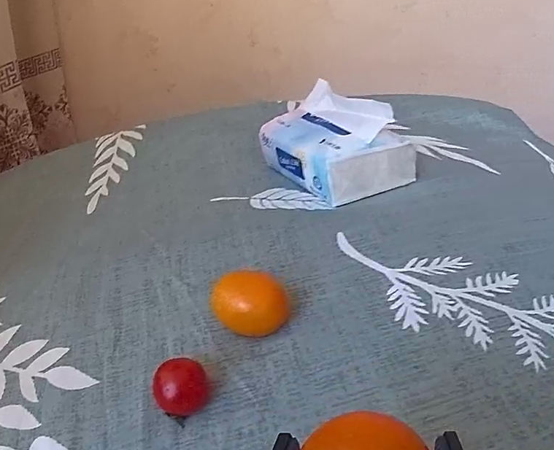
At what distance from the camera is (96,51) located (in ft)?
3.387

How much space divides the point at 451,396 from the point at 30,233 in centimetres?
40.6

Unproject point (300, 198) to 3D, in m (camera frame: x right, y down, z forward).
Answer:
(0.020, -0.024, 0.391)

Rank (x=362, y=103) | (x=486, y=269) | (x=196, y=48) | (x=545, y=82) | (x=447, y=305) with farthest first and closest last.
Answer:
(x=545, y=82)
(x=196, y=48)
(x=362, y=103)
(x=486, y=269)
(x=447, y=305)

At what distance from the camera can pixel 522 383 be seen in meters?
0.195

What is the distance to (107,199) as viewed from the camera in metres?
0.437

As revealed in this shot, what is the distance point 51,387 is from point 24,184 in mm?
354

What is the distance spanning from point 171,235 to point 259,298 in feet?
0.464

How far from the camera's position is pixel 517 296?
255 millimetres

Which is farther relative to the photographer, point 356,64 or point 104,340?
point 356,64

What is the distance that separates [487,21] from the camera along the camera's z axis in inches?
43.27

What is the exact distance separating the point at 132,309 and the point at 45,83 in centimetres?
93.8

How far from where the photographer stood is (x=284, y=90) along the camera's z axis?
3.774 feet

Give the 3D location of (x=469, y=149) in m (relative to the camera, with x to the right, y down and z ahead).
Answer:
(0.207, -0.092, 0.463)

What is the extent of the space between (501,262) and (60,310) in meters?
0.316

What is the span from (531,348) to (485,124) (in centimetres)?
37.5

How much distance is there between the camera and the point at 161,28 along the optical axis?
1037 millimetres

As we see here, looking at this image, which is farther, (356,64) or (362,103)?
(356,64)

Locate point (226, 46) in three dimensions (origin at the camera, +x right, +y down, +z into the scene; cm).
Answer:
(-14.2, -45.7, 108.0)

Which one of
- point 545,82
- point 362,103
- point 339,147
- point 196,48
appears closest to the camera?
point 339,147

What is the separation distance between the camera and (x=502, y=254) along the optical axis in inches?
11.59

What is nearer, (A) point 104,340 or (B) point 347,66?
(A) point 104,340

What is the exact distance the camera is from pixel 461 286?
0.878 feet
